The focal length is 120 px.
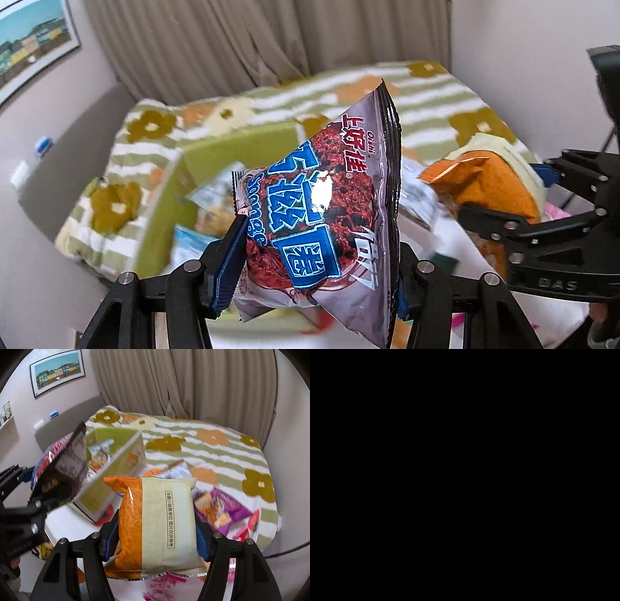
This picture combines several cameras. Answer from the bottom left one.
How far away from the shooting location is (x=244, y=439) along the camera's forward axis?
2.624 ft

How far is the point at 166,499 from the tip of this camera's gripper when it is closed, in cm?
4.1

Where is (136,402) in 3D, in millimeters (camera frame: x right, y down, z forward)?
(-244, -1021, 1278)

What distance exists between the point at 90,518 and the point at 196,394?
4.314ft

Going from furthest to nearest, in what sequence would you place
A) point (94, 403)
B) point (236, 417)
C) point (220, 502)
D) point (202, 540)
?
point (94, 403) → point (236, 417) → point (220, 502) → point (202, 540)

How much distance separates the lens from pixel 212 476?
1.932ft

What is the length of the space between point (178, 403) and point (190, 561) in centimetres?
129.4

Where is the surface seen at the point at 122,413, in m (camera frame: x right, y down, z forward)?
(-0.399, -0.826, 1.228)

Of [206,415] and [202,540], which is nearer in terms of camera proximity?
[202,540]

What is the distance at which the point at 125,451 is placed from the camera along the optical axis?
0.980 feet

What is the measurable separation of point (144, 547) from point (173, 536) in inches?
0.90

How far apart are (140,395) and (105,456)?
124.2 centimetres

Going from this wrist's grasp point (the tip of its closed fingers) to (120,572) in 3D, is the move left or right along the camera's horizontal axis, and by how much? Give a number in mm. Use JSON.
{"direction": "left", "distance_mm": 29}

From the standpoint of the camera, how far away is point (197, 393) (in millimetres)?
904

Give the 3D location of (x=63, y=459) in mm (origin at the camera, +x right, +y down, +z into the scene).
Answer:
(-92, -22, 91)

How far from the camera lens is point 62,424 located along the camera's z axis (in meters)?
0.889

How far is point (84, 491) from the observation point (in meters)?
0.214

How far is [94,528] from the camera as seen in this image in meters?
0.281

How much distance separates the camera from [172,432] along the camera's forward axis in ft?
3.073

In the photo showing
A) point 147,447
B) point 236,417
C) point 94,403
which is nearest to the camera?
point 147,447

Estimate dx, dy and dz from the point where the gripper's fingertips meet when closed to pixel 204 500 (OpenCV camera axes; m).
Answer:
(0.108, 0.007, 0.115)

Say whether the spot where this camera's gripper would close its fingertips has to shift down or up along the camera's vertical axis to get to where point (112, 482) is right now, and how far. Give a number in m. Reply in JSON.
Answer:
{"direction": "up", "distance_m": 0.035}

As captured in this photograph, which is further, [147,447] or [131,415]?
[131,415]

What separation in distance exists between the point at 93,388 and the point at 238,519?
1.899 metres

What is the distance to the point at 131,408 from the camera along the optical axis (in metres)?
1.367

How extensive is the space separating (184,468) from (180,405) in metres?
1.043

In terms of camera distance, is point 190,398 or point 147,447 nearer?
point 147,447
